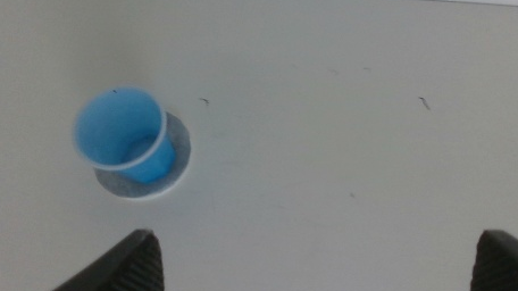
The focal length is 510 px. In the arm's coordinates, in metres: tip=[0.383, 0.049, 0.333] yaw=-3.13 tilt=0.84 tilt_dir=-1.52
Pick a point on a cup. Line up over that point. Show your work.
Cup: pixel (123, 134)
Where the gripper would land: below the picture
Gap right in the picture ≈ -0.166 m
Gap up in the picture ≈ 0.181 m
Picture right, in the arm's axes = (cos(yaw), sin(yaw)) = (cos(-3.13), sin(-3.13)) = (-1.000, -0.012)
Picture up, in the arm's axes = (-sin(yaw), cos(yaw)) = (0.012, -1.000)
Move = gap right × picture right + gap up × picture up = -0.166 × (-1.000, -0.012) + 0.181 × (0.012, -1.000) = (0.168, -0.179) m
New position = tip + move = (0.383, 0.049) + (0.168, -0.179) = (0.551, -0.130) m
Distance to move = √(0.168² + (-0.179)²) = 0.245 m
Already lined up (within 0.02 m)? 0.245 ≥ 0.02, so no
